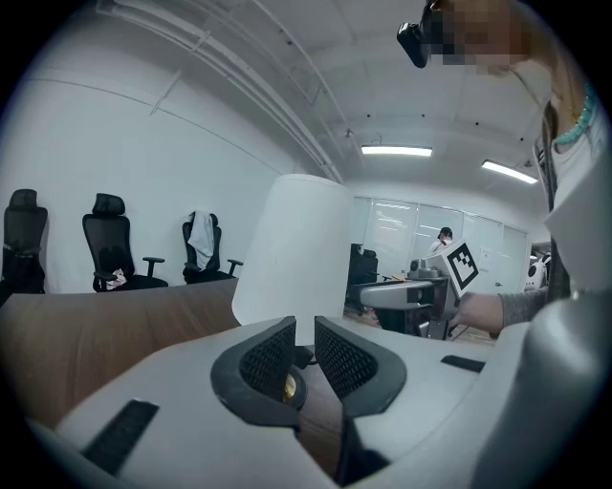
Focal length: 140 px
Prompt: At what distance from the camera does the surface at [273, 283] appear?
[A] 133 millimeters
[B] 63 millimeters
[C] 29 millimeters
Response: [A]

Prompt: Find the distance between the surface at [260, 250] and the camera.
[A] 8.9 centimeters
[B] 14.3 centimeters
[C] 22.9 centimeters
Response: [B]

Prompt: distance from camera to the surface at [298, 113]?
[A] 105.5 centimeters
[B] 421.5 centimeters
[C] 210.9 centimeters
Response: [C]

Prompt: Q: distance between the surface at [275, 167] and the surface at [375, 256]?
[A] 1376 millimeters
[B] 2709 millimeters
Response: [B]

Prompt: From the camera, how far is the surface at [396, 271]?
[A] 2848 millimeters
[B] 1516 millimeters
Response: [A]

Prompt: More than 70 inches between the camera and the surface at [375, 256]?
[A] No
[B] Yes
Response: [B]

